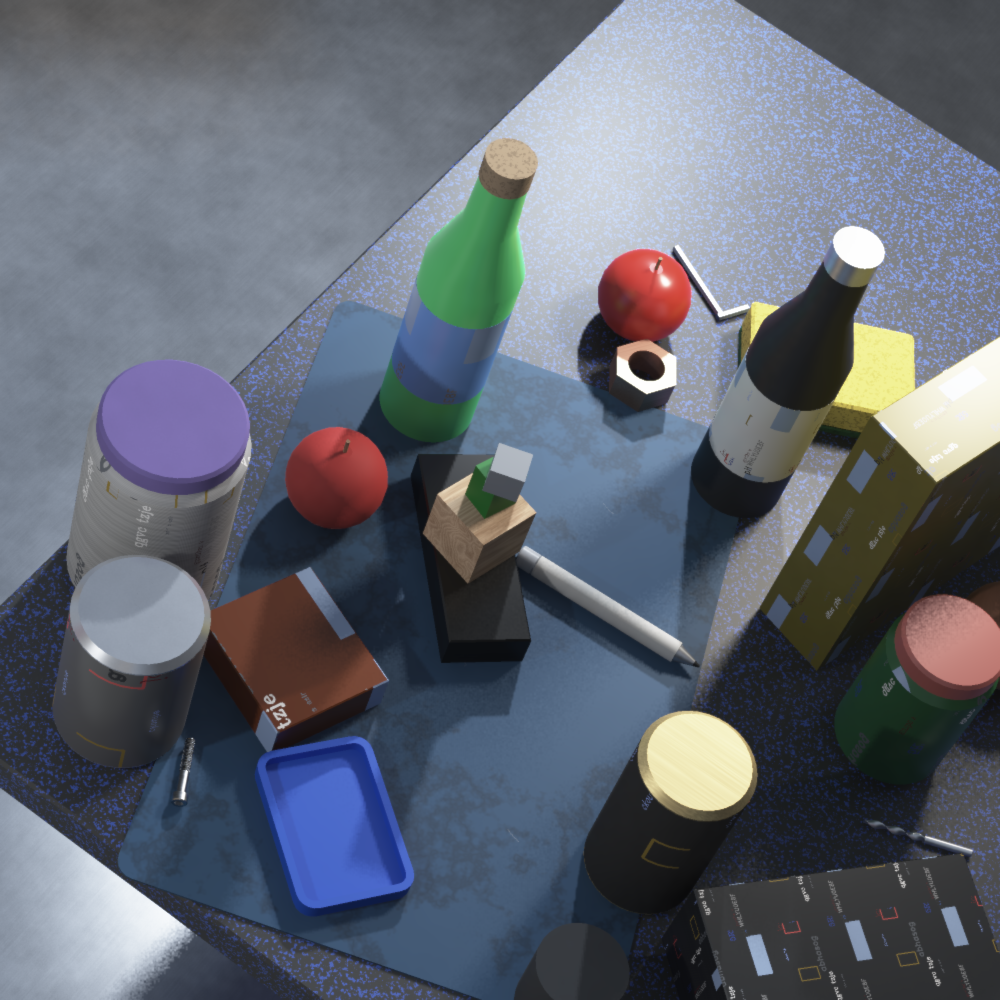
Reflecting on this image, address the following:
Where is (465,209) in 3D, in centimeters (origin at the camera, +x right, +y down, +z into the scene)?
(-2.0, -16.5, 148.5)

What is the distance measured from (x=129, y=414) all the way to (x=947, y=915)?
0.522 m

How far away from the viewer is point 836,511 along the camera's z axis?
1505 millimetres

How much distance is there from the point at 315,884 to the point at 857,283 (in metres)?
0.451

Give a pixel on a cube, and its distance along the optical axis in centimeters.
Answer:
[475,533], 150.5 centimeters

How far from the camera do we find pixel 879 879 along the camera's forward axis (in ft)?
4.729

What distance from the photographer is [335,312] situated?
1659 millimetres

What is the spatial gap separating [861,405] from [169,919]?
75.5cm

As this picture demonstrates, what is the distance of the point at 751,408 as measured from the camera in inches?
61.53

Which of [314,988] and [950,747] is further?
[950,747]

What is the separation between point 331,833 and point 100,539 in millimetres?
206

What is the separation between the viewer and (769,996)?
1.385m

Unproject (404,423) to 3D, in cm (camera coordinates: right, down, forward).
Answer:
(-5.9, -4.7, 160.9)

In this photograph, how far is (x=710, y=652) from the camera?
1.579 metres

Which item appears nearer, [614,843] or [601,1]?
[614,843]

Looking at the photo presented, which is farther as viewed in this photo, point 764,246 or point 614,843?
point 764,246

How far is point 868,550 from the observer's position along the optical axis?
1.498 metres

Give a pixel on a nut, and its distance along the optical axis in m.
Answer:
[645, 362], 1.682 m

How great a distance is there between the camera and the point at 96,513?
142.6 centimetres
